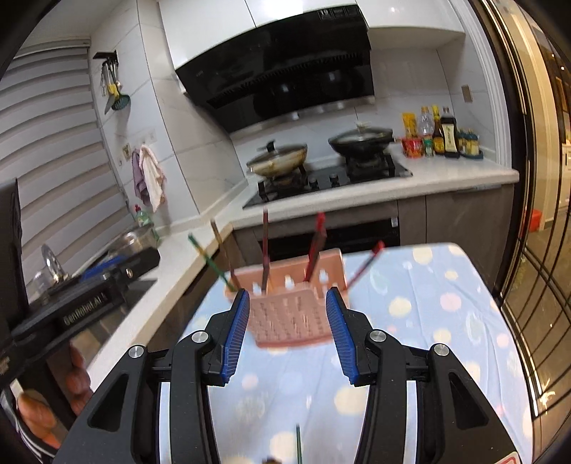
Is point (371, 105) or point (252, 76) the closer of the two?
point (252, 76)

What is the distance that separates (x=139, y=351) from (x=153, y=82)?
1.072 m

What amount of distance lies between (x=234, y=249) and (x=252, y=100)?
0.796m

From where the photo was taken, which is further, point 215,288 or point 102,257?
point 102,257

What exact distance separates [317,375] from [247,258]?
754 mm

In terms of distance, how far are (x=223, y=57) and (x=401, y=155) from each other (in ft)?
3.470

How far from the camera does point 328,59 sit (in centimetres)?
73.8

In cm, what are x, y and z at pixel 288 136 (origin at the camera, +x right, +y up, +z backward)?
(0.9, 62.3, -123.1)

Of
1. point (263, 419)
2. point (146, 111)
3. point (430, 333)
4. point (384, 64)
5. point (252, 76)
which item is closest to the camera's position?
point (263, 419)

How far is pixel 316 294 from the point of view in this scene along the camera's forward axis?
30.5 cm

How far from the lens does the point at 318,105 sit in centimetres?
103.9

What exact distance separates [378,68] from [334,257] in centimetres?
124.1

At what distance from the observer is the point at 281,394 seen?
0.288 metres

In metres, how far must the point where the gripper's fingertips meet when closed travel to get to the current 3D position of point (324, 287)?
0.256

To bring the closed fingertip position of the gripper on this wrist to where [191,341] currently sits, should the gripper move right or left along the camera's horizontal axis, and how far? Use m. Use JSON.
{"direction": "left", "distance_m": 0.038}

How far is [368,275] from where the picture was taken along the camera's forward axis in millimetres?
470

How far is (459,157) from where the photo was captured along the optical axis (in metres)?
0.812

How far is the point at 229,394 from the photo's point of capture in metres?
0.302

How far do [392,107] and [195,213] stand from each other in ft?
3.980

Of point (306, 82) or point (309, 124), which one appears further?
point (309, 124)

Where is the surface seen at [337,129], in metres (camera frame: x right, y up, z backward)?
(0.293, 0.646, -1.152)

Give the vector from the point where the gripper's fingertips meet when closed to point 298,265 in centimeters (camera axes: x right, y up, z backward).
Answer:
(1.8, -0.3, -22.5)

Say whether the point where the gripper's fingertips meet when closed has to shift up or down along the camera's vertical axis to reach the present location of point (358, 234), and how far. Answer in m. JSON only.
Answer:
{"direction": "up", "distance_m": 0.059}

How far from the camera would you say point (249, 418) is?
0.258 m

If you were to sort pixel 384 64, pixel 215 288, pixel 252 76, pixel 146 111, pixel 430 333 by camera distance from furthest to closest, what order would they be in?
pixel 384 64 → pixel 252 76 → pixel 146 111 → pixel 215 288 → pixel 430 333

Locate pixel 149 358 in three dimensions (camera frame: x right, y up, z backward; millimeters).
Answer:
(-53, -45, -64)

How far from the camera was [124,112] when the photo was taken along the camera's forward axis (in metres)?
0.722
